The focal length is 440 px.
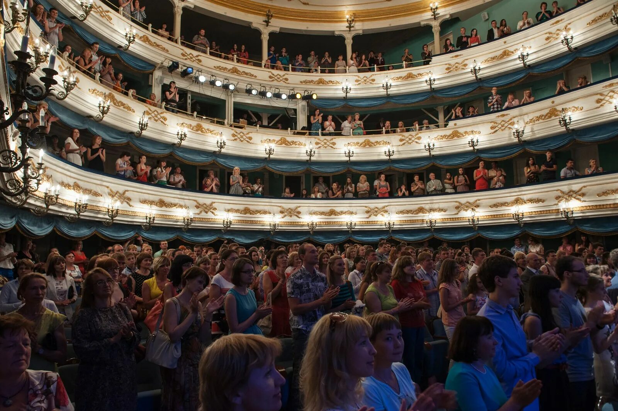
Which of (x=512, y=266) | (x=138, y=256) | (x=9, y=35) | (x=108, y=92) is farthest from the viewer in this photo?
(x=108, y=92)

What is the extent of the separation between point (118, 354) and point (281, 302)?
2.06 m

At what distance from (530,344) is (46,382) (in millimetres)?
2982

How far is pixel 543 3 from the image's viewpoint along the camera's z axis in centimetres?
1578

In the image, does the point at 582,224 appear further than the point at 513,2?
No

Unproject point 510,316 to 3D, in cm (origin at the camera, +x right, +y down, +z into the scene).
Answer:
(139, 77, 302)

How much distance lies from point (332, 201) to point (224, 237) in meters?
4.61

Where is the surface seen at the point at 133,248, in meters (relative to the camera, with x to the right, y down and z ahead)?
(-3.50, 0.86, 8.70)

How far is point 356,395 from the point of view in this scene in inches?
81.2

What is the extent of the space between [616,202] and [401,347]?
13309 mm

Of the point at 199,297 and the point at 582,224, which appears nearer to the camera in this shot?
the point at 199,297

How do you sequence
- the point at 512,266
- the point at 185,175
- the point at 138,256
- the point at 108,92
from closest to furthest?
the point at 512,266 < the point at 138,256 < the point at 108,92 < the point at 185,175

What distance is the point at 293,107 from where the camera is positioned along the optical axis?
20109 millimetres

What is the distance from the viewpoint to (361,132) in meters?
18.9

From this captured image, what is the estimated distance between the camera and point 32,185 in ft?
25.1

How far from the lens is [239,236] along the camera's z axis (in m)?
16.3

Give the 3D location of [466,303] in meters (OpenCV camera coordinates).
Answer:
(1.90, 1.19, 5.29)

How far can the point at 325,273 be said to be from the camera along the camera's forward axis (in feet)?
16.6

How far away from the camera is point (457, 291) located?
15.8ft

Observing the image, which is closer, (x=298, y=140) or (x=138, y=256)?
(x=138, y=256)

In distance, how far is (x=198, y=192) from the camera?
15.4 meters

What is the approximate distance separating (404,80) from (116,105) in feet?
38.1

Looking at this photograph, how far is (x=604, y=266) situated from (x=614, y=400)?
296 centimetres
